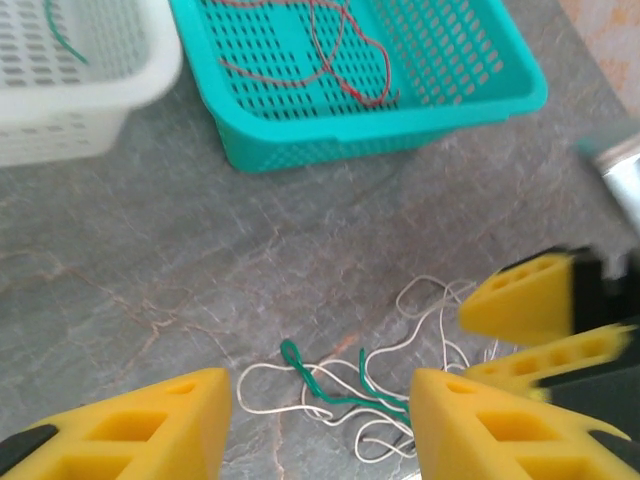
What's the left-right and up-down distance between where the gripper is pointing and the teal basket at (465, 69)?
Right by 0.123 meters, up by 0.058 meters
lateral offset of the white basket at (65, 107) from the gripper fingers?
Left by 0.106 meters
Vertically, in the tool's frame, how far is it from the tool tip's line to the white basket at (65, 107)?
Up by 0.051 meters
